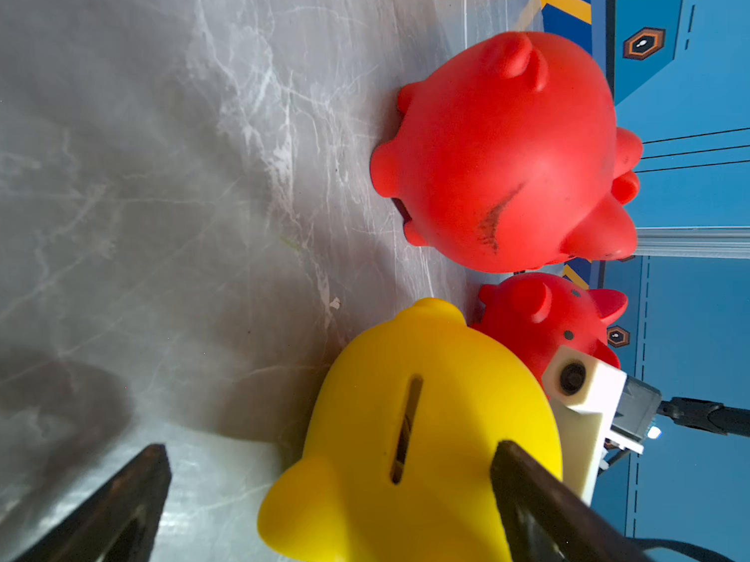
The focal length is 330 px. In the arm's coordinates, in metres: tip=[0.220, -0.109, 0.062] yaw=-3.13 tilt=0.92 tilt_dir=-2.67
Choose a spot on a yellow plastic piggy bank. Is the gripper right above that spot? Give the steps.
Yellow plastic piggy bank: at (384, 503)
Where the gripper would land: (230, 401)
Offset right in the image ≈ 0.016 m
Offset up in the image ≈ -0.019 m
Image right, in the arm's axes = (cos(yaw), sin(yaw)) = (cos(-3.13), sin(-3.13)) = (-1.000, -0.012)
Image up, in the arm's axes = (-sin(yaw), cos(yaw)) = (0.012, -1.000)
Move = offset right × image right + offset up × image up = 0.016 × (-1.000, -0.012) + (-0.019) × (0.012, -1.000) = (-0.016, 0.019) m
New position = tip + move = (0.220, -0.109) + (-0.016, 0.019) = (0.204, -0.090) m
Distance to move = √((-0.016)² + 0.019²) = 0.025 m
Lined up (within 0.02 m)? 0.025 ≥ 0.02, so no
